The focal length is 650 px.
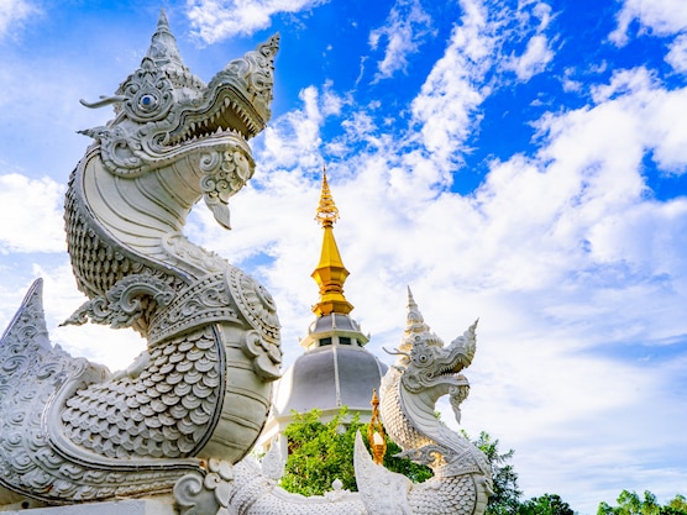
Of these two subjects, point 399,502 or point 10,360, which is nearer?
point 10,360

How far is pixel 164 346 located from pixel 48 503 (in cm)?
96

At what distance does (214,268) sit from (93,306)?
0.76m

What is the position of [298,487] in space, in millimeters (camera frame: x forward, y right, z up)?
(17116, -1186, -6035)

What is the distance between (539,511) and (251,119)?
50.5 feet

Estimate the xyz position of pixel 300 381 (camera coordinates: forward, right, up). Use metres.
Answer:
(27.40, -1.80, -5.19)

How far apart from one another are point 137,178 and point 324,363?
23973 millimetres

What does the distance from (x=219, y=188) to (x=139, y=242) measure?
1.90ft

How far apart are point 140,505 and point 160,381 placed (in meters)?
0.62

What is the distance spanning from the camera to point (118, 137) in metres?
4.08

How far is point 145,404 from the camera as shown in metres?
3.38

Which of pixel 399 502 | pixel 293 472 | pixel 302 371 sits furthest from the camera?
pixel 302 371

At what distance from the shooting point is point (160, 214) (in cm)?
410

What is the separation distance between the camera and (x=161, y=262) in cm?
377

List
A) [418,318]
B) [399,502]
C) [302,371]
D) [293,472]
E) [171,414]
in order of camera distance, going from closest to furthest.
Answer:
1. [171,414]
2. [399,502]
3. [418,318]
4. [293,472]
5. [302,371]

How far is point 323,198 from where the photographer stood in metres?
31.3

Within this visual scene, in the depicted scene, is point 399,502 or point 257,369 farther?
point 399,502

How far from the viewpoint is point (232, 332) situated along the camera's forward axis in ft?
11.5

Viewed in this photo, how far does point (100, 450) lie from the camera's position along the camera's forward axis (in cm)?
332

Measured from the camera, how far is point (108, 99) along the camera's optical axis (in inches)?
170

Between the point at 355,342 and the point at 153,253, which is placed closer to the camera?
the point at 153,253

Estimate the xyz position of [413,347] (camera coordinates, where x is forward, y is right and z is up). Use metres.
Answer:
(7.69, 0.82, -1.06)

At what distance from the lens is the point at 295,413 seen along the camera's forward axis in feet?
66.2
